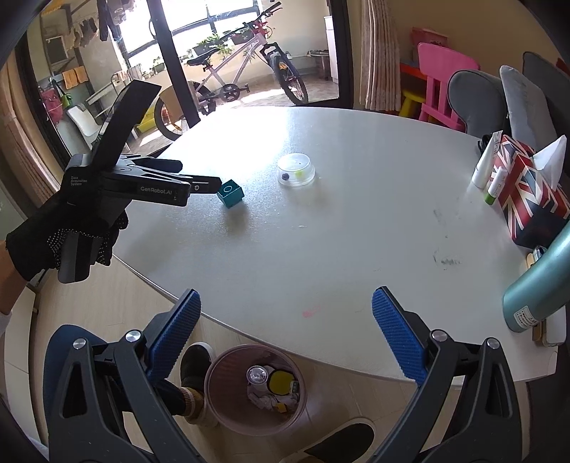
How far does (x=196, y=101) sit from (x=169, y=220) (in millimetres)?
1340

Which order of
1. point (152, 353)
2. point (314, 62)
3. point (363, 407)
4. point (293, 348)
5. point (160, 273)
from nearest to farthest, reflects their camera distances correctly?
1. point (152, 353)
2. point (293, 348)
3. point (160, 273)
4. point (363, 407)
5. point (314, 62)

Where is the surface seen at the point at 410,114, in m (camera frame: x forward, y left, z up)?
(1.125, -0.825, 0.765)

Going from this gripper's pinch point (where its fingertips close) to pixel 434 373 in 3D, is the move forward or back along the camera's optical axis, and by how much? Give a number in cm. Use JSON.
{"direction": "back", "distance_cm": 8.1}

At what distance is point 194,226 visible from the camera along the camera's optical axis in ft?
1.00

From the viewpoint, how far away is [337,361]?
0.555 ft

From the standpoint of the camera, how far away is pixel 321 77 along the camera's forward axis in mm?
2108

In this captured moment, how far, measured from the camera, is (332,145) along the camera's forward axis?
0.38m

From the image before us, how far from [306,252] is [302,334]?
0.09 meters

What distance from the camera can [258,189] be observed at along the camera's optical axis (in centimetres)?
33.2

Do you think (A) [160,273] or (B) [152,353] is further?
(A) [160,273]

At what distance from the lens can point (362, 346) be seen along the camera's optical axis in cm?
17.3

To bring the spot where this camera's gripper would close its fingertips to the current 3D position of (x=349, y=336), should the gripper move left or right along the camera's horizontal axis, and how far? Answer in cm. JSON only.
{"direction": "right", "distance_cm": 5.9}

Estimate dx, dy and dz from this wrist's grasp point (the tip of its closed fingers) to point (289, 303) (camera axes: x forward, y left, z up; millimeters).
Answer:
(84, -3, -37)

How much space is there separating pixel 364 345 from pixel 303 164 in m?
0.25

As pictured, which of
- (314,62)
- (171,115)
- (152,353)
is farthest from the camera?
(314,62)

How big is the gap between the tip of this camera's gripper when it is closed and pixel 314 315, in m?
0.09

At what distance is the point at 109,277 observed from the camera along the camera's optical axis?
85.7 centimetres

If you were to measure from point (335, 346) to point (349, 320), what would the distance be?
0.03 meters

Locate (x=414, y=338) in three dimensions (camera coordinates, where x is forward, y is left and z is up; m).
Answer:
(0.069, -0.052, -0.043)

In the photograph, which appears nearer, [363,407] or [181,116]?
[363,407]

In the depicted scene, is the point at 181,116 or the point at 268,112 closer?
the point at 268,112

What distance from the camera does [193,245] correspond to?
0.28 m

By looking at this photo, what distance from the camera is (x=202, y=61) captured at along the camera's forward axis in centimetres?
115.8

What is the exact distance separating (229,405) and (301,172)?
1.762ft

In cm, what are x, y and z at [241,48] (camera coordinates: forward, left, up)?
(116.8, 31.7, 132.8)

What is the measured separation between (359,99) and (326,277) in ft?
4.80
